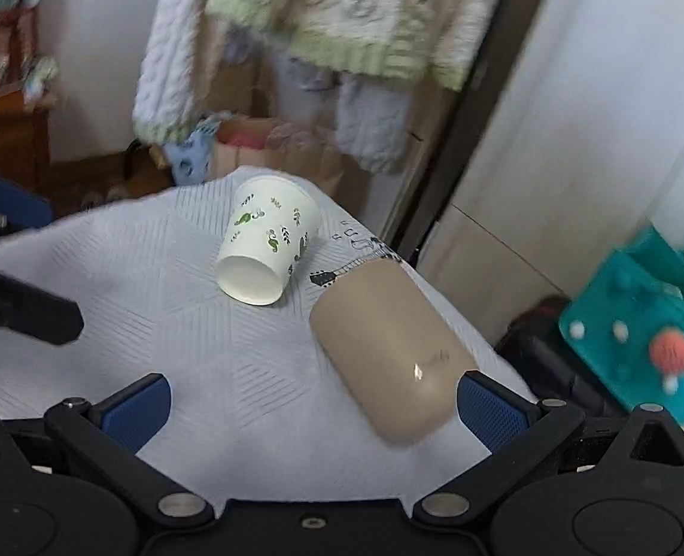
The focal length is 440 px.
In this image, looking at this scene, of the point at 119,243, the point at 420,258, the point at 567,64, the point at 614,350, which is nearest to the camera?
the point at 119,243

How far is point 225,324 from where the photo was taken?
12.18 inches

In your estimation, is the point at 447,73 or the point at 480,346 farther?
the point at 447,73

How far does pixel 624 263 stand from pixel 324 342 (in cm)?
49.9

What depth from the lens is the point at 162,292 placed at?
30.9 centimetres

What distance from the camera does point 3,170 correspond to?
79.3 cm

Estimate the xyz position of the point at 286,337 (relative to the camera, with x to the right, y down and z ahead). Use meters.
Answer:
(-0.040, 0.043, 0.317)

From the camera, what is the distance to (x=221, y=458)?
0.239 metres

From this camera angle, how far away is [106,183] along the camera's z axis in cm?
136.3

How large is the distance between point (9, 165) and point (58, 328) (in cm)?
98.0

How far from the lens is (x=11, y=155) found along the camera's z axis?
0.787 meters

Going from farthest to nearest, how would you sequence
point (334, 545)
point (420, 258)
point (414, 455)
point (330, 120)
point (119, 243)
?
point (330, 120)
point (420, 258)
point (119, 243)
point (414, 455)
point (334, 545)

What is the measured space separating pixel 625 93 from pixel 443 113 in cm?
48.4

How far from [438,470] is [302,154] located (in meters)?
0.862

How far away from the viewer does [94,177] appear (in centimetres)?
133.3

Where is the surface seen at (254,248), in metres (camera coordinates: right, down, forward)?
(-0.059, -0.020, 0.297)

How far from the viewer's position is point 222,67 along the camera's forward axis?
4.108 ft

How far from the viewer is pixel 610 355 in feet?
2.012

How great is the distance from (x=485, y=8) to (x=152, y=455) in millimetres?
829

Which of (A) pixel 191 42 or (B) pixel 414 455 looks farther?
(A) pixel 191 42

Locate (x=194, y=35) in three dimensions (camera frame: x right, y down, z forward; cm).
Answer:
(-28.1, -47.6, 74.3)

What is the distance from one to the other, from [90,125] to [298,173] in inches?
30.90

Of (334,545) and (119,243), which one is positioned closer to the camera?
(334,545)
